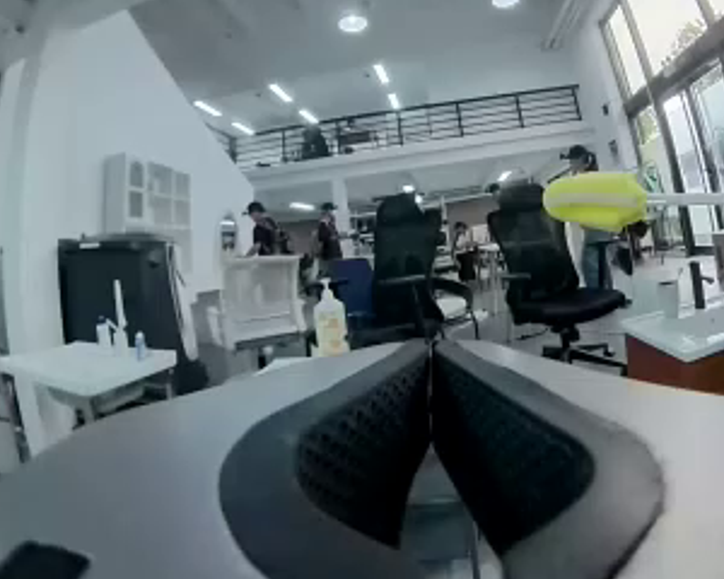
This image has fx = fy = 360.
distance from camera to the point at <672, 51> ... 310.3 cm
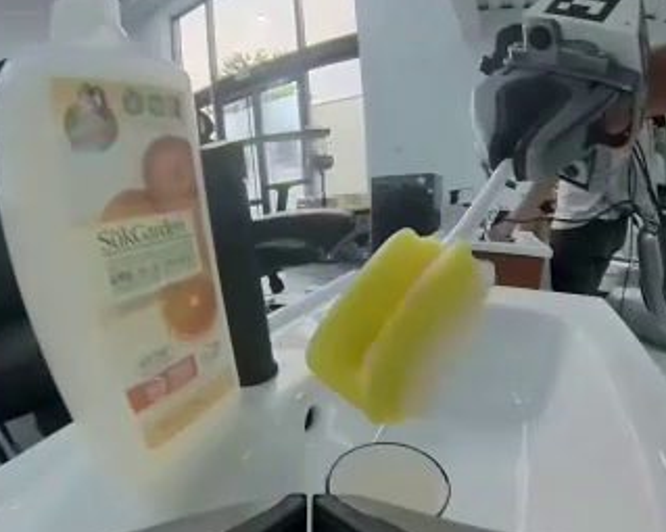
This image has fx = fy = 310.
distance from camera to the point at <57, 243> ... 11.9 cm
